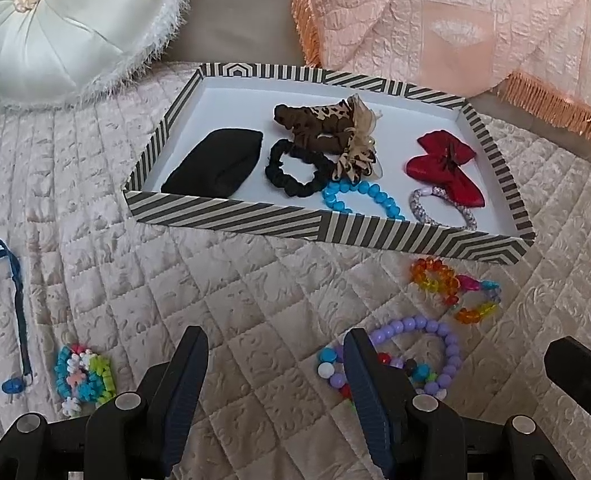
Q: Not the pixel distance, the real one: how far is the spot at (x=274, y=137) from the blue lanyard at (x=21, y=308)?
A: ~27.2 centimeters
Q: Give the depth of the striped tray at (x=324, y=227) relative to the camera.
A: ~24.6 centimeters
Q: The blue lanyard at (x=21, y=308) is less than 40 centimeters from camera, true? True or false?
A: true
